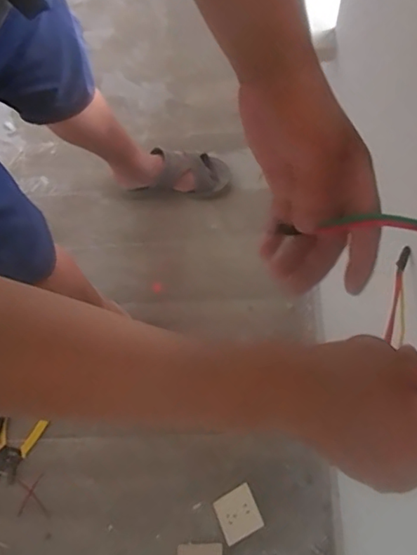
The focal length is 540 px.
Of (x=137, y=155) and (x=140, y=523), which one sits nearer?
(x=140, y=523)

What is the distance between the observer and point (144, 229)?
127.3 cm

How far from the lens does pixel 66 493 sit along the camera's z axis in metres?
1.069

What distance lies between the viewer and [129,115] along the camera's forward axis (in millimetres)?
1356

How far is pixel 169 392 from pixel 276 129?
180 millimetres

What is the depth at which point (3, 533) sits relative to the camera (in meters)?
1.040

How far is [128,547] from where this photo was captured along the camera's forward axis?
1024 mm

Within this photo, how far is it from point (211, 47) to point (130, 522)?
1155 mm

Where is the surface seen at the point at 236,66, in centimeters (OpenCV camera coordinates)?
(1.9, -14.4, 37.1)

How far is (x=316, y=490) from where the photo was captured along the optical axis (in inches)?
39.68

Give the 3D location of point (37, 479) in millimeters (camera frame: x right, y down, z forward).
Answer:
(-346, 410, 1075)

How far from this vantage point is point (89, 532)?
3.417 feet

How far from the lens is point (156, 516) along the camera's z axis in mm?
1041

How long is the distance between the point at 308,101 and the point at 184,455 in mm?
891

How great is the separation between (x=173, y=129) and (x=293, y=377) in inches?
45.31

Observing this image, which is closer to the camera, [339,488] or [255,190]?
[339,488]

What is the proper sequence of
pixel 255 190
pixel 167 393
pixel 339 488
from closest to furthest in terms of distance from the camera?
pixel 167 393
pixel 339 488
pixel 255 190

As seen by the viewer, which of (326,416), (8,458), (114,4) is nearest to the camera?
(326,416)

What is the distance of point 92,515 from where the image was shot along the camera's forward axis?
3.463ft

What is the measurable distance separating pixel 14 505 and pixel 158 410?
0.924 meters

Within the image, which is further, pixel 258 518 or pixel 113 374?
pixel 258 518

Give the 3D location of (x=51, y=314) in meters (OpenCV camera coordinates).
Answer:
(-0.091, 0.022, 0.310)

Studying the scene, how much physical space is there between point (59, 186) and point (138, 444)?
0.638 metres
